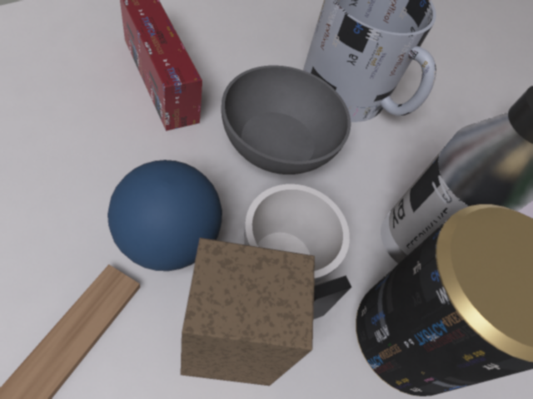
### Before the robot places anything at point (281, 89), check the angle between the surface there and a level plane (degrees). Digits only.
62

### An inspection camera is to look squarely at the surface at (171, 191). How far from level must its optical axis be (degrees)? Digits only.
81

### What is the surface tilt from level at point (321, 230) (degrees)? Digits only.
79

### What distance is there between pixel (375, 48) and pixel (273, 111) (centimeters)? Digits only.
9.3

